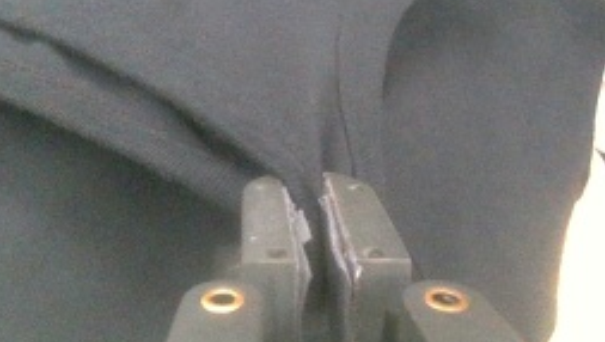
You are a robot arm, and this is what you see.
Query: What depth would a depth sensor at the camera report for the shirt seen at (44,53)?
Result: 137 millimetres
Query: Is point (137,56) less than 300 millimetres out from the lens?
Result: yes
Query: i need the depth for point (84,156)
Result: 141 millimetres
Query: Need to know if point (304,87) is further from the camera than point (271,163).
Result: yes
